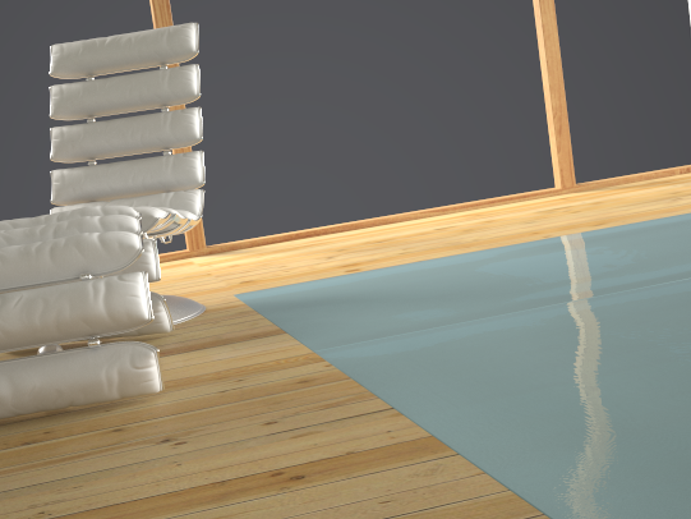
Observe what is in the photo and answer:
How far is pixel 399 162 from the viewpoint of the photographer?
543cm

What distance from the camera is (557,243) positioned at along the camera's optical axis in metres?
4.14

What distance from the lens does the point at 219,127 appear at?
203 inches

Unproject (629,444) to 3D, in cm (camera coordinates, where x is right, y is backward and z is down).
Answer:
(47, -192, 31)

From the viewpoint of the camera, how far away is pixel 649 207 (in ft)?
15.6

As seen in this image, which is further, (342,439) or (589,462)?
(342,439)

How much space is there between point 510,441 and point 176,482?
594 mm

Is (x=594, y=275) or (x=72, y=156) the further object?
(x=72, y=156)

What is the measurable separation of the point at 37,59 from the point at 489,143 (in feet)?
7.16

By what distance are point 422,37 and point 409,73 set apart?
183mm

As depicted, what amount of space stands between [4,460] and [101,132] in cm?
184

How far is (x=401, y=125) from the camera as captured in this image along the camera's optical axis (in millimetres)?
5417

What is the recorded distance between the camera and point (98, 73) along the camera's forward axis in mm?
4051

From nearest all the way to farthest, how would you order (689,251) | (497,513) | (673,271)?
1. (497,513)
2. (673,271)
3. (689,251)

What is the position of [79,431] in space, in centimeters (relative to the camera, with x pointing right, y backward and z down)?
(-58, -245, 37)

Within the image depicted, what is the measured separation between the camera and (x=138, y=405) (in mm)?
2604

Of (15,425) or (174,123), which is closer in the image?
(15,425)

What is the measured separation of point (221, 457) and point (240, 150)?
3.20 metres

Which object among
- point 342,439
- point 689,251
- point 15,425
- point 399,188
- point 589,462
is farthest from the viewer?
point 399,188

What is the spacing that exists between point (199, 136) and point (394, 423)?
1927 millimetres

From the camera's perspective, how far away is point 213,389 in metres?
2.67

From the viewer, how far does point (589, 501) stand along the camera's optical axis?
1.70 metres

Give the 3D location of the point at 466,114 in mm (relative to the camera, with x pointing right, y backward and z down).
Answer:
(588, -5502, -705)
